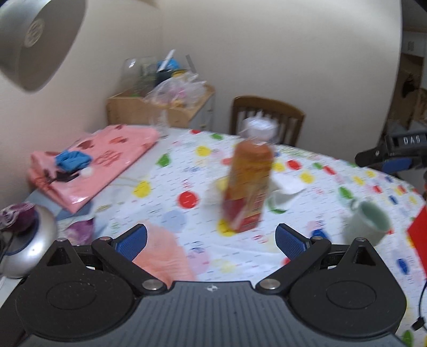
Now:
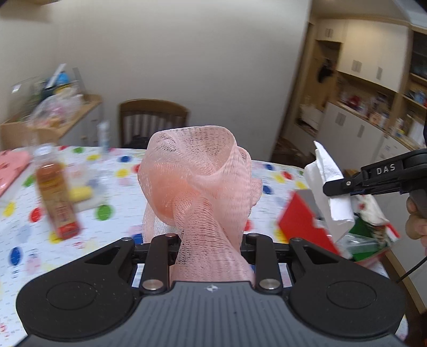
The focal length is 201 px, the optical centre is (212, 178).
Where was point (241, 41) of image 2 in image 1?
[350, 51]
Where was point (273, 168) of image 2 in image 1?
[391, 181]
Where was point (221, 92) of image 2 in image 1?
[331, 100]
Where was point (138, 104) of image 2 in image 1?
[254, 100]
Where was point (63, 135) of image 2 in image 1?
[192, 119]
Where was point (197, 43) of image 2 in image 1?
[311, 47]
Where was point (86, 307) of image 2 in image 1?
on the gripper
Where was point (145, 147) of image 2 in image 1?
hidden
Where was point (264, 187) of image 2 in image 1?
[392, 197]
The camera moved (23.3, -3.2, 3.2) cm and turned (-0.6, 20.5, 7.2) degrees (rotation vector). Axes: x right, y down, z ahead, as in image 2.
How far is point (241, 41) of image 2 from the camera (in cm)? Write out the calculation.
Match in image 1: (350, 51)
Lens distortion: too large to triangulate
Depth by eye ≈ 103.4 cm
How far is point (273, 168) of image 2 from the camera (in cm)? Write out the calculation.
Match in image 1: (391, 181)
Lens distortion: too large to triangulate
Depth by eye ≈ 71.1 cm
